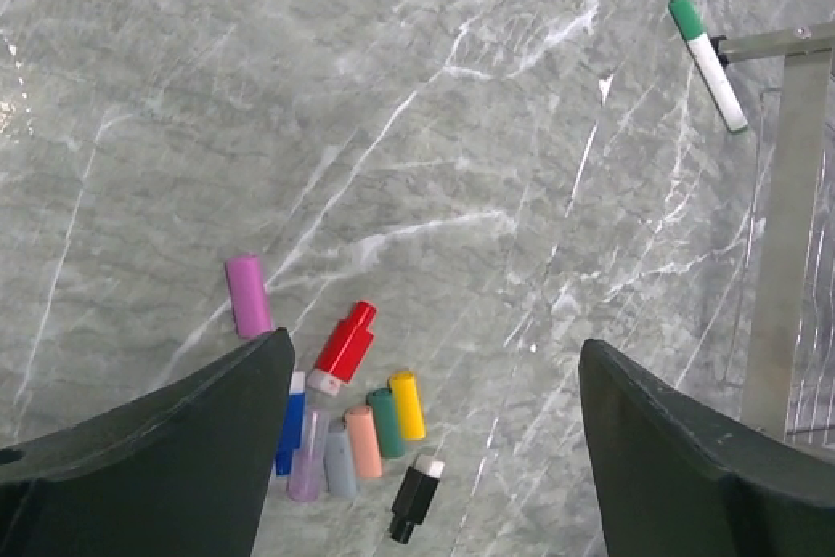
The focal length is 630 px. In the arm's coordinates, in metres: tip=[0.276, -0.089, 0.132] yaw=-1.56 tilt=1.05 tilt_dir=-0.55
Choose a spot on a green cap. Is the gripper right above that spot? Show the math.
Green cap: at (681, 7)
Spot straight below the gripper: (240, 308)
Offset right in the picture ≈ 0.288 m
Offset up in the picture ≈ 0.180 m
Picture right, in the arm's axes = (cos(yaw), sin(yaw)) = (cos(-1.56), sin(-1.56)) = (0.011, -1.000)
Picture up, in the arm's axes = (-sin(yaw), cos(yaw)) = (1.000, 0.011)
Move = offset right × picture right + offset up × picture up = 0.288 × (0.011, -1.000) + 0.180 × (1.000, 0.011) = (0.183, -0.286) m
Target = tip + move = (0.276, -0.089) + (0.183, -0.286) = (0.459, -0.375) m
Length of the move = √(0.183² + (-0.286)²) = 0.340 m
Lined up (within 0.02 m)? 0.340 ≥ 0.02, so no
